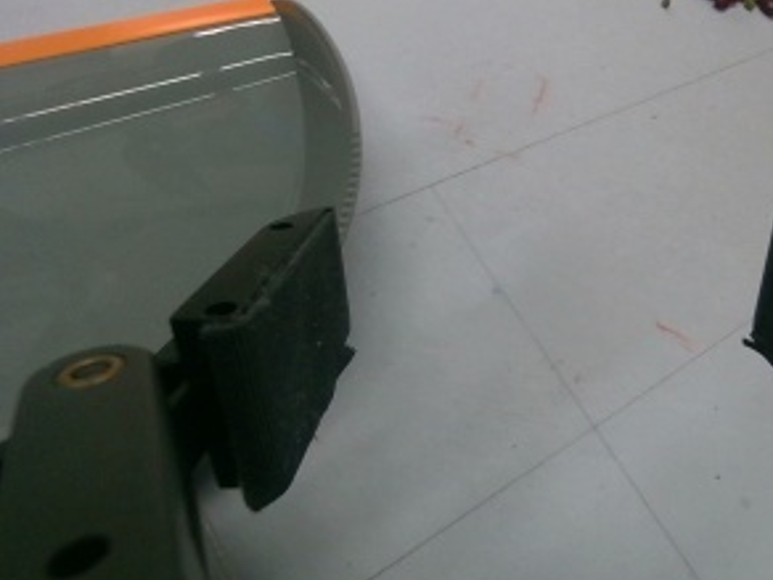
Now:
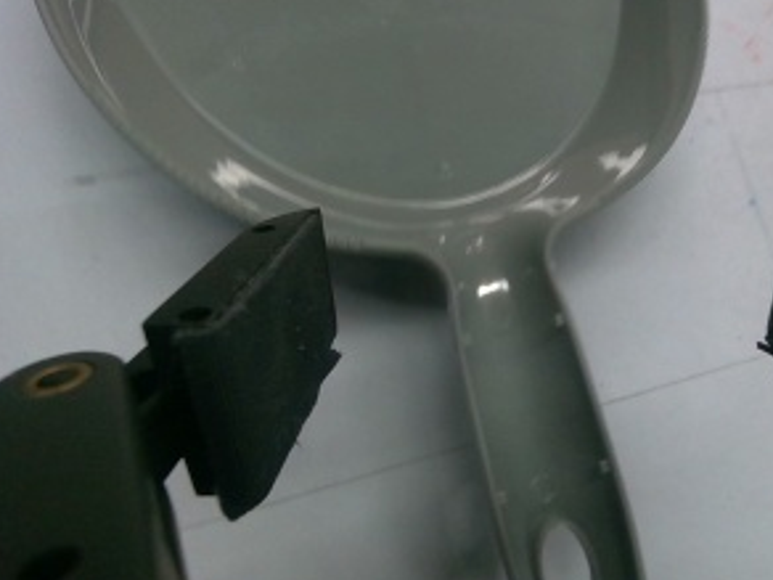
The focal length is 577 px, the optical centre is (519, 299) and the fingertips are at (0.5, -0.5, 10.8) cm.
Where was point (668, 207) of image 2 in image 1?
[398, 325]
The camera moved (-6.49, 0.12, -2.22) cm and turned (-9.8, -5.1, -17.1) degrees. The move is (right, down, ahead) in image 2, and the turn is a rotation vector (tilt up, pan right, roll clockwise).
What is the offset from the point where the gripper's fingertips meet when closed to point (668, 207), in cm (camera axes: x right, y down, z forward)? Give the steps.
In image 1: (398, 325)
Lens distortion: small
Without the rotation = (398, 325) rotated by (9.8, 5.1, 17.1) degrees = (461, 198)
Shift in x = 461 − 668 = -207 px
Pixels from centre = 461 − 519 = -58 px
Depth = (focal length × move right − pixels from centre × move ahead) ÷ shift = (577 × (-6.49) − (-58) × (-2.22)) ÷ (-207) = (-3744.73 − 128.76) ÷ (-207) = -3873.49 ÷ (-207) = 18.7 cm
Right of the camera = (x − centre x) × depth ÷ focal length = (668 − 519) × 18.7 ÷ 577 = 4.8 cm
Down from the camera = (y − centre y) × depth ÷ focal length = (207 − 299) × 18.7 ÷ 577 = -3.0 cm
From the fingertips = (right, down, depth) − fingertips = (4.8, -3.0, 18.7) − (0.5, -0.5, 10.8) = (4.3, -2.5, 7.9) cm
Would closing now pinch that exact spot? no
